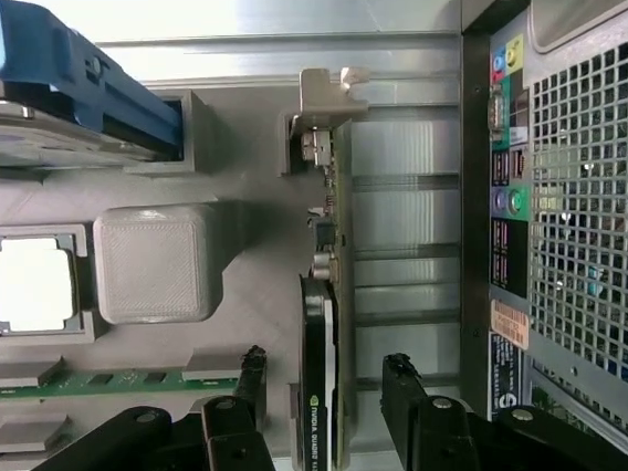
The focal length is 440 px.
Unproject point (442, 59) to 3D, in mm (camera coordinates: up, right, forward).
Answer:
(99, 72, 244)

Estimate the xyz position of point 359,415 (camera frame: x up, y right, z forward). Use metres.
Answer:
(-0.108, 0.028, 0.262)

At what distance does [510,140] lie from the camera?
8.32 inches

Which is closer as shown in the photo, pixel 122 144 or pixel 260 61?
pixel 122 144

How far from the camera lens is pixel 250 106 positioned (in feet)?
0.770

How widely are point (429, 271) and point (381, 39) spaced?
13.4cm

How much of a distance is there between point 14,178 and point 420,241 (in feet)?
0.721

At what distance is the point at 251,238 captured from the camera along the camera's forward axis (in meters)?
0.241

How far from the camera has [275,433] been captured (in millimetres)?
254

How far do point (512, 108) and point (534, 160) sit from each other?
0.105 feet

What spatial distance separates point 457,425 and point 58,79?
11.5 cm

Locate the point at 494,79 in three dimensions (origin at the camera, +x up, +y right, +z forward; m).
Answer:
(0.080, 0.092, 0.223)

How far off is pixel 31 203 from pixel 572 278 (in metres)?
0.266

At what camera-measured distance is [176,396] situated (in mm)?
224

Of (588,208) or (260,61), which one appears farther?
(260,61)

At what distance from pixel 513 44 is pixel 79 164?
0.712 ft

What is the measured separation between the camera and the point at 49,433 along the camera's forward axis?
23.1cm

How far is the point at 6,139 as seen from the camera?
126mm

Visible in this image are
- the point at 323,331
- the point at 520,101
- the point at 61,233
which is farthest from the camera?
the point at 61,233

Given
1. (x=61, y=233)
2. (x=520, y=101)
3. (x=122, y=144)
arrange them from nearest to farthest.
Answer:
(x=122, y=144)
(x=520, y=101)
(x=61, y=233)

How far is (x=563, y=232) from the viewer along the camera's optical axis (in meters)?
0.178

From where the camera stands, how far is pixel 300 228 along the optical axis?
243 mm

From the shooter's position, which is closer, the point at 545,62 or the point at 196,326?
the point at 545,62
